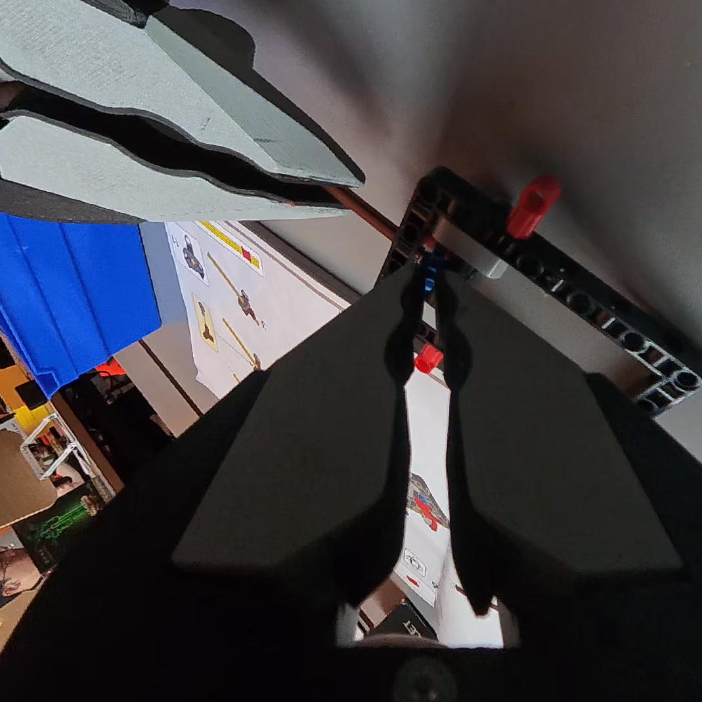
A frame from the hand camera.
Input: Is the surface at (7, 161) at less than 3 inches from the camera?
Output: No.
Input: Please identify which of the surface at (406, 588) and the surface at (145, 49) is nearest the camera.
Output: The surface at (145, 49).
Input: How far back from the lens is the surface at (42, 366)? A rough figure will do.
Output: ~18 inches.
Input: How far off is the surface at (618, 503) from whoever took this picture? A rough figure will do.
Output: ~3 inches.
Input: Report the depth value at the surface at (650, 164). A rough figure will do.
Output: ~4 inches.
